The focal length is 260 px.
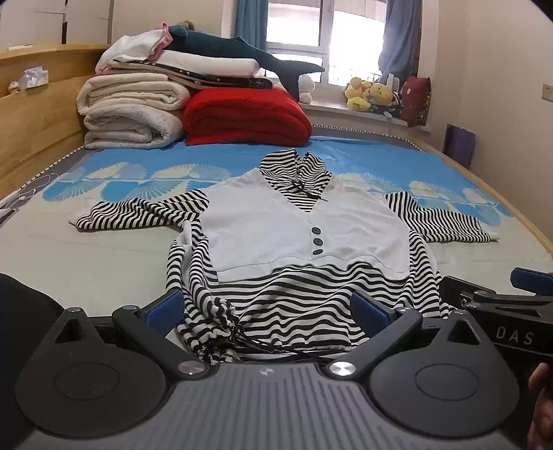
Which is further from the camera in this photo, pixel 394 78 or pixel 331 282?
pixel 394 78

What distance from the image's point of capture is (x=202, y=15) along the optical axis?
111.8cm

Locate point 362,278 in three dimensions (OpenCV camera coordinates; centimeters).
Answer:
(15.8, 8.2, 41.4)

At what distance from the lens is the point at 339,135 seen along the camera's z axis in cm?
136.7

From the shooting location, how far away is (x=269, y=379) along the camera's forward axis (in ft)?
0.184

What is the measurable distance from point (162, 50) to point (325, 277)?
4.137 ft

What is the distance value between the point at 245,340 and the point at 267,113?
3.106 ft

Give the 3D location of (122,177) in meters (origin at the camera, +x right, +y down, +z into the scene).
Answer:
(-0.504, -0.183, 0.766)

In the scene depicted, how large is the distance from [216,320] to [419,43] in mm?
2426

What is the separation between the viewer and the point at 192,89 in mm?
1050

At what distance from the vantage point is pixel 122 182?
72.9 centimetres

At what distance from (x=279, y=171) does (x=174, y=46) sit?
904 mm

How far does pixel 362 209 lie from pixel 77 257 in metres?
0.692

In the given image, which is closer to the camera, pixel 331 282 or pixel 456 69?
pixel 331 282

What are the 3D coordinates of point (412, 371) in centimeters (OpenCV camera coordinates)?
(3.8, 3.7, 5.3)

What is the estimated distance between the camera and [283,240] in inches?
19.98

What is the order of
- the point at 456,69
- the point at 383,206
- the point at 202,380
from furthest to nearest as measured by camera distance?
the point at 456,69, the point at 383,206, the point at 202,380

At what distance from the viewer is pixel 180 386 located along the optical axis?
51 mm

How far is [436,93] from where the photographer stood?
1301 mm

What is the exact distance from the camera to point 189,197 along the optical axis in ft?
2.078

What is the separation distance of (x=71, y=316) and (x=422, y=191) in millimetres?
985

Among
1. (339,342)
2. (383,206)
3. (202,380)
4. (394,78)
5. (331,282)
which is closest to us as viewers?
(202,380)

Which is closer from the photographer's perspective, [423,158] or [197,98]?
[197,98]
